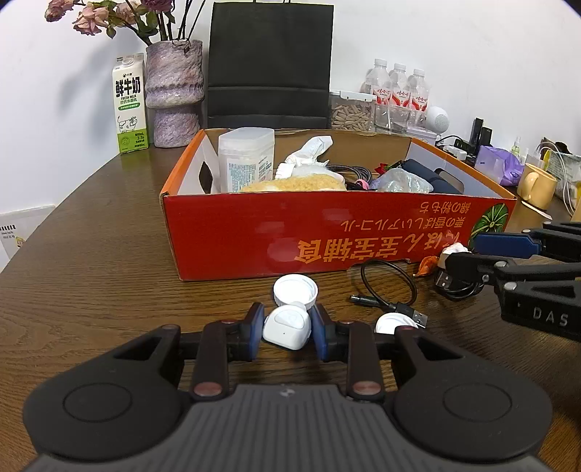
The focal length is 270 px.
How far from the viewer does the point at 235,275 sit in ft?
0.65

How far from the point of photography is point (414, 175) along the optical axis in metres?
0.25

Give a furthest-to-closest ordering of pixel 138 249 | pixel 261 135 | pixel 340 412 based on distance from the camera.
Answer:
1. pixel 261 135
2. pixel 138 249
3. pixel 340 412

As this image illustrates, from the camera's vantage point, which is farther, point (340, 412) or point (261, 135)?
point (261, 135)

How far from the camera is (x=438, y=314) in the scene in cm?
17.8

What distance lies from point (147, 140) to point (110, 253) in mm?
421

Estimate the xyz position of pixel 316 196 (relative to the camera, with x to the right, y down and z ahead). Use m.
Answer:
(0.017, -0.028, 0.166)

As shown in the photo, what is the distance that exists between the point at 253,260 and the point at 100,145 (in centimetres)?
68.4

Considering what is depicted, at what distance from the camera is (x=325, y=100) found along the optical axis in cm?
51.6

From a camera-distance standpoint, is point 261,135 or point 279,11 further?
point 279,11

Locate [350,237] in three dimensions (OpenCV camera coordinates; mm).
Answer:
(45, -3, 192)

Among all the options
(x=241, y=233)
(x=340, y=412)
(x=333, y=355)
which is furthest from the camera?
(x=241, y=233)

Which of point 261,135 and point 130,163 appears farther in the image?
point 130,163

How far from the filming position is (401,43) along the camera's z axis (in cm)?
53.7

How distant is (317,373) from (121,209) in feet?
0.97

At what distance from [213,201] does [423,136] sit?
1.989ft

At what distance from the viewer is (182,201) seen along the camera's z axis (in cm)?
15.4

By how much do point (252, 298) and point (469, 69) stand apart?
3.020ft

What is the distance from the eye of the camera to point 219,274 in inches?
7.64

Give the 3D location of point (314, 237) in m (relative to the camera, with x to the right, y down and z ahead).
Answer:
(0.018, -0.003, 0.186)

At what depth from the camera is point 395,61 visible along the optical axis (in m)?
0.57

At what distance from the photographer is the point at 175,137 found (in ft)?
1.70

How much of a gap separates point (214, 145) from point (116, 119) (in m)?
0.34
